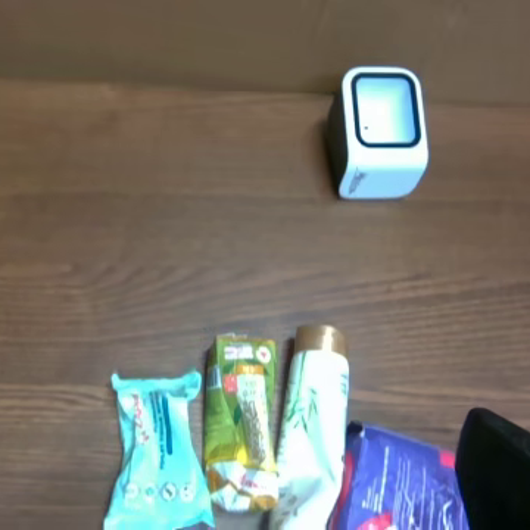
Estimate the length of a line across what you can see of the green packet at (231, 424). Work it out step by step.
Physical size ≈ 5.5 cm
Opposite edges: (203, 424), (270, 424)
Size in the image = 270 - 203 = 67 px
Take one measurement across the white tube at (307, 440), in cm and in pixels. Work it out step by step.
Physical size ≈ 5.0 cm
Opposite edges: (280, 437), (343, 444)
Size in the image = sqrt((343 - 280)^2 + (444 - 437)^2) = 63 px
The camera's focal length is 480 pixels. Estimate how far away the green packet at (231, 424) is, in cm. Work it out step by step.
Depth = focal length * physical size / size in the image = 480 * 5.5 / 67 = 39.4 cm
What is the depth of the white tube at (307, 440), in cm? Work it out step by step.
Depth = focal length * physical size / size in the image = 480 * 5.0 / 63 = 38.1 cm
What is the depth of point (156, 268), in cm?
48.2
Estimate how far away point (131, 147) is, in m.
0.547
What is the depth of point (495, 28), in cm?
53.2
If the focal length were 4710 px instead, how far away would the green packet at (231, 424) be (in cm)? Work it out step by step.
Depth = focal length * physical size / size in the image = 4710 * 5.5 / 67 = 386.6 cm
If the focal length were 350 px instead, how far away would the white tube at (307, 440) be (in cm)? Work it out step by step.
Depth = focal length * physical size / size in the image = 350 * 5.0 / 63 = 27.8 cm
